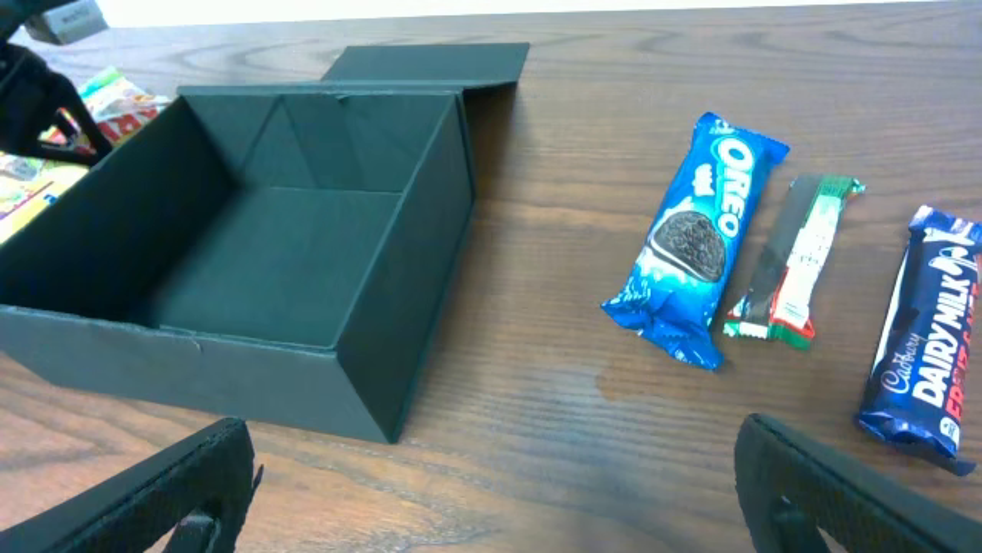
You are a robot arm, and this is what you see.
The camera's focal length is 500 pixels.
**To get rid of the part of the box at (223, 283) with a single half-width crop, which side should I cut away, right or left? Return JSON.**
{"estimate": "left"}

**Cutting the print down the middle and keeping only the right piece, would you still have most of the blue Oreo packet at (666, 301)? Return JSON.**
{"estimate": "yes"}

